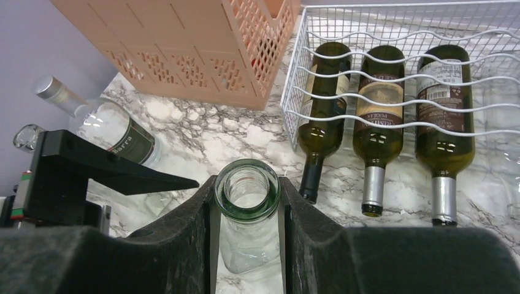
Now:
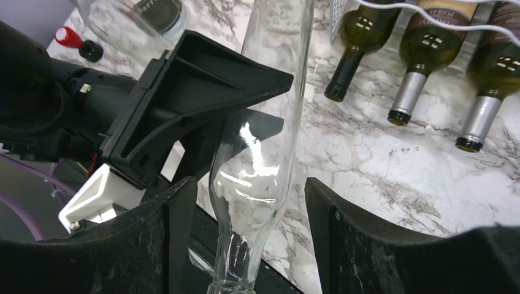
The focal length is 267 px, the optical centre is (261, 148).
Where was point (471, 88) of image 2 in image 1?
[426, 170]
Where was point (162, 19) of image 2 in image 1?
[137, 154]
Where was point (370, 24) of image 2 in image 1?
[322, 132]
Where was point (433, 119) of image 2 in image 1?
[404, 203]
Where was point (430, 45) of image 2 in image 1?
[378, 141]
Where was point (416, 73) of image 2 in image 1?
[373, 167]
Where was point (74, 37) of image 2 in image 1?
hidden
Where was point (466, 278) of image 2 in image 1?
on the gripper
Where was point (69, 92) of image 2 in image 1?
moved
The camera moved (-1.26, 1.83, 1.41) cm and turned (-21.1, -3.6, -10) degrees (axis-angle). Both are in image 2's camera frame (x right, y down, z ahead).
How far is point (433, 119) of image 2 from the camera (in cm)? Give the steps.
Same point in image 1: (404, 203)
Lens distortion: small
Corrected for the turn = (404, 203) rotated by (21.1, 3.6, 10) degrees = (419, 130)
Disparity in x = 419 - 433 = -14 px
Pixels from centre = 419 - 261 = 158 px
Depth = (focal length * move right - pixels from centre * move ahead) / disparity = (267 * (-1.26) - 158 * 1.41) / (-14) = (-336.42 - 222.78) / (-14) = -559.2 / (-14) = 39.9 cm
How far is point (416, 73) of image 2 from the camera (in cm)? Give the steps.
Same point in image 1: (373, 167)
Lens distortion: small
Corrected for the turn = (373, 167) rotated by (21.1, 3.6, 10) degrees = (401, 88)
Disparity in x = 401 - 416 = -15 px
Pixels from centre = 401 - 261 = 140 px
Depth = (focal length * move right - pixels from centre * move ahead) / disparity = (267 * (-1.26) - 140 * 1.41) / (-15) = (-336.42 - 197.4) / (-15) = -533.82 / (-15) = 35.6 cm
